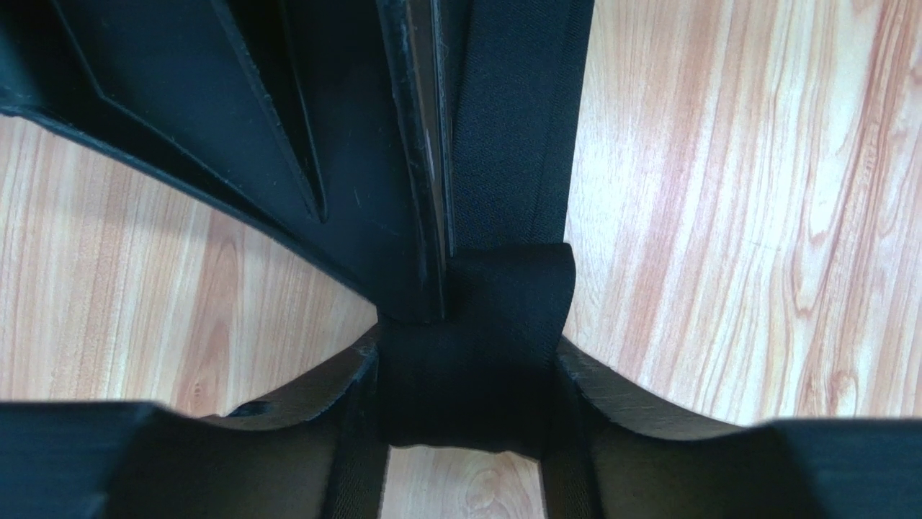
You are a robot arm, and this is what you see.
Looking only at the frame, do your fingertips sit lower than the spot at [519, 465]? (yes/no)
No
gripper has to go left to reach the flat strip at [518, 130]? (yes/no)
No
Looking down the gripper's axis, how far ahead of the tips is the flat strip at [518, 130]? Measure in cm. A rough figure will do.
5cm
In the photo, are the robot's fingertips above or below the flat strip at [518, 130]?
Below
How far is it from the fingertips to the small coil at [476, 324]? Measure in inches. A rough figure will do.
1in
